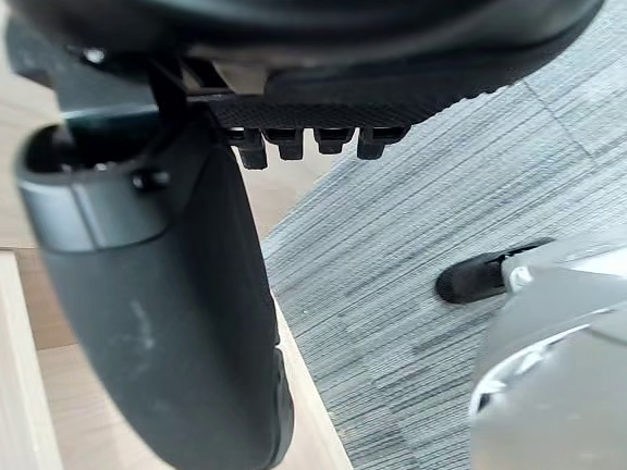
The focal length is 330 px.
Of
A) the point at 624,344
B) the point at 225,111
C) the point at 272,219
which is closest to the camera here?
the point at 225,111

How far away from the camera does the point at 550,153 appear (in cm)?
49.4

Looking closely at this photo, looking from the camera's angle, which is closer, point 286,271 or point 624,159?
point 624,159

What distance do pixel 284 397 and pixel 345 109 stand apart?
0.08m

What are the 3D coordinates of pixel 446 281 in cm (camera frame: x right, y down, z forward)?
(22.2, 7.6, 54.0)

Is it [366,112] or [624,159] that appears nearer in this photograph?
[366,112]

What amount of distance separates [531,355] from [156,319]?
0.17 metres

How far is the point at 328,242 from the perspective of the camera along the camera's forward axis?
65.5 centimetres

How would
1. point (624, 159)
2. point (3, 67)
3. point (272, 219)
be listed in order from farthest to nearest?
point (272, 219) → point (624, 159) → point (3, 67)

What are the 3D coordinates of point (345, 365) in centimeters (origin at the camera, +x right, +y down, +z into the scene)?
(6.1, 24.5, 62.2)

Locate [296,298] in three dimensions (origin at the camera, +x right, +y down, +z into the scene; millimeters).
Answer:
(-34, 131, 678)

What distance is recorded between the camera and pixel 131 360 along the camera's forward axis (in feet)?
0.18

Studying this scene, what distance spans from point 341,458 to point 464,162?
566 millimetres

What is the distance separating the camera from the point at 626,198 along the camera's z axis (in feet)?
1.47

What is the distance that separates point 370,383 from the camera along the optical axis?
598 mm

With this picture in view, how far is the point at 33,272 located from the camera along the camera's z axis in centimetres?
39.3

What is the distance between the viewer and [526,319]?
0.613ft

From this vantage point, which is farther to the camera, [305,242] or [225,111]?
[305,242]

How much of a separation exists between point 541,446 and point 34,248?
46.9 cm

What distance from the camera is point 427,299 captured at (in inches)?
22.23

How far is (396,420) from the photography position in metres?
0.57

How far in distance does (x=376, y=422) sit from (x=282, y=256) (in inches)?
14.11

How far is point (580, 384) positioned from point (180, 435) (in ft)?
0.50
